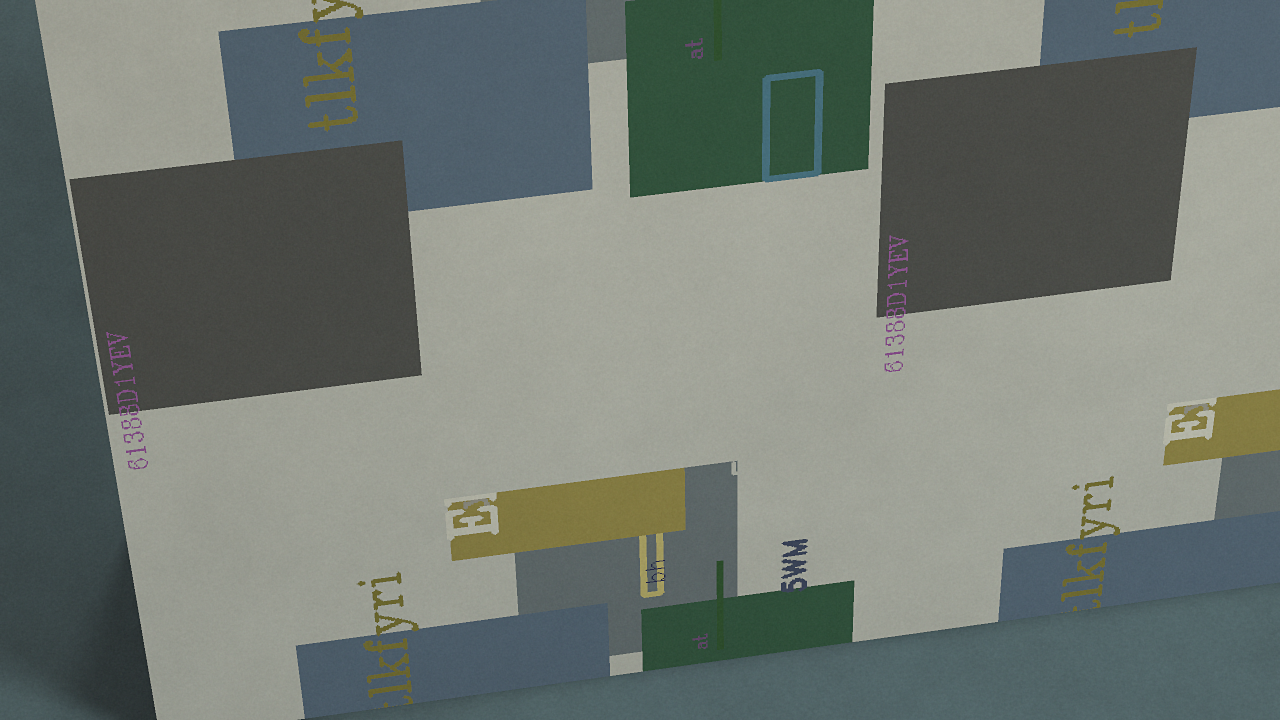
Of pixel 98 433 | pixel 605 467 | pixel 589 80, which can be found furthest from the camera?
pixel 98 433

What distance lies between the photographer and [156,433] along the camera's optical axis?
48.9 cm

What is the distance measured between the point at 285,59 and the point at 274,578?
10.2 cm

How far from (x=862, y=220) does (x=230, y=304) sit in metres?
0.100

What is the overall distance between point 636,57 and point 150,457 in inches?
4.07

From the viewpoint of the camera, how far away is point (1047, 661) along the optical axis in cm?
54.2

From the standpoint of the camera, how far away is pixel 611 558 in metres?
0.523

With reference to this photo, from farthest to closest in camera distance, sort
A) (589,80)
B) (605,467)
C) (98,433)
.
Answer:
(98,433)
(605,467)
(589,80)

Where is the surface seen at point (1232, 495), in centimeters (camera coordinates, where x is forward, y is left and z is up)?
(54.0, -10.4, -2.4)

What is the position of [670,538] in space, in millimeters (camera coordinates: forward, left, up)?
(523, -5, -30)

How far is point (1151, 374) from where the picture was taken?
51.8 cm

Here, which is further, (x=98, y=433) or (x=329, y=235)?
(x=98, y=433)

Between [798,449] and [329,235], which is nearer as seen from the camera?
[329,235]

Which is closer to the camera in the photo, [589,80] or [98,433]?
[589,80]

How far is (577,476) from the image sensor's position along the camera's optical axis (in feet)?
1.673

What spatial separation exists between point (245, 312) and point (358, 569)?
0.191 feet

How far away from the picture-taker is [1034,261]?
498 mm

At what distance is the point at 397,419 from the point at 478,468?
0.058 feet

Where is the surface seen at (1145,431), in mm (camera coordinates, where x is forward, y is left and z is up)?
(526, -86, -12)

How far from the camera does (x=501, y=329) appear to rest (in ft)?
1.601

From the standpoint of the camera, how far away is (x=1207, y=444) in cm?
53.1

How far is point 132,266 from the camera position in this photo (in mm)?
468
